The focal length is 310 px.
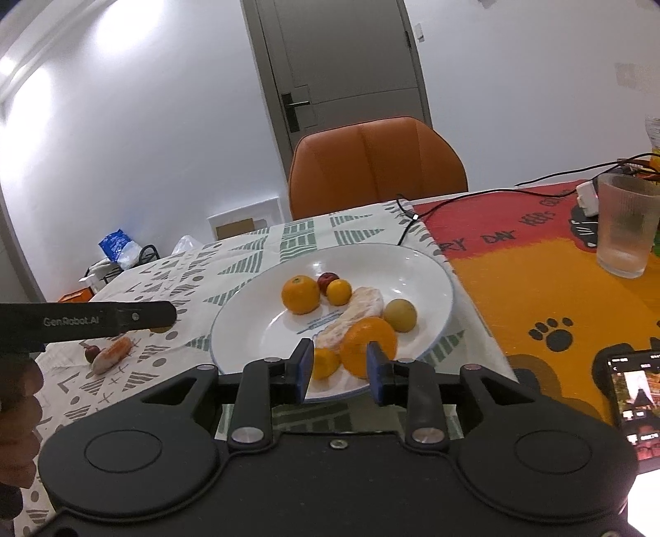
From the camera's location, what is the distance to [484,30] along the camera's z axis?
0.725 m

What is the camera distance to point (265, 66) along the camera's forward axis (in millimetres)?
1387

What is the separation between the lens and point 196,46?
1.275 meters

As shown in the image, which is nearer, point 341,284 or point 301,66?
point 341,284

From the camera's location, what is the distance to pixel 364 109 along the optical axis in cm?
153.5

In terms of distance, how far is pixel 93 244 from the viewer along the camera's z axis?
1.751 meters

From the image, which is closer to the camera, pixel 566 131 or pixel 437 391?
pixel 437 391

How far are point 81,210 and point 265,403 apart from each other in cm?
248.1

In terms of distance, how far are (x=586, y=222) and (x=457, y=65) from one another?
1.076 m

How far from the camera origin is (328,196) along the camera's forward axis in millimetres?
768

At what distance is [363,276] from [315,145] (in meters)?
0.576

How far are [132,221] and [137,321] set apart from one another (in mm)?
2073

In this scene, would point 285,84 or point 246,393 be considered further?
point 285,84

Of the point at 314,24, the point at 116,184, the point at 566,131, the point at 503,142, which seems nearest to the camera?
the point at 566,131

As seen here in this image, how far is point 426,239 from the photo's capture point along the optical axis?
0.362 metres

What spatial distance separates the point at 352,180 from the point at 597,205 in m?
0.599

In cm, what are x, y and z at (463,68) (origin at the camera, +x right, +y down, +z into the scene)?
(51.8, -85.1, 99.9)

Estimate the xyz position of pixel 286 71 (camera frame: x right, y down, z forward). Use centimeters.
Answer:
(-28.6, -110.4, 141.2)

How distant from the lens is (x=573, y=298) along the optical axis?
23.3 centimetres

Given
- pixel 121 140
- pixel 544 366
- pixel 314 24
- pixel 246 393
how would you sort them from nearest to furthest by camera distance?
pixel 246 393 → pixel 544 366 → pixel 314 24 → pixel 121 140

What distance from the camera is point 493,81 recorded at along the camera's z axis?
83.9 centimetres

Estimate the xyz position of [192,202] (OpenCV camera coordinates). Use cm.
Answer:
(-89.8, -43.4, 170.8)

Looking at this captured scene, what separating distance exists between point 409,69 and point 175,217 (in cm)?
167.0
